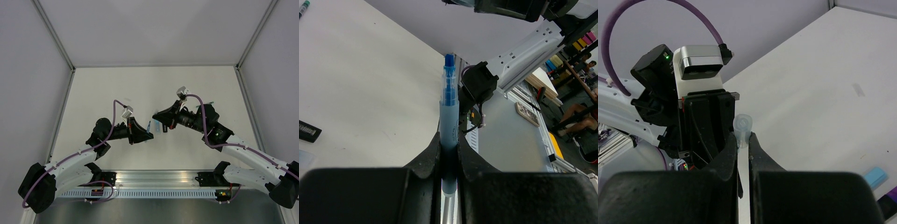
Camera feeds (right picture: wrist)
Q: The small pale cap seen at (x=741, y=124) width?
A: 1.2 cm
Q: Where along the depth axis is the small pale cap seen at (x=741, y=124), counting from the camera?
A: 13.0 cm
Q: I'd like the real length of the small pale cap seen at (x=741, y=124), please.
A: 2.6 cm
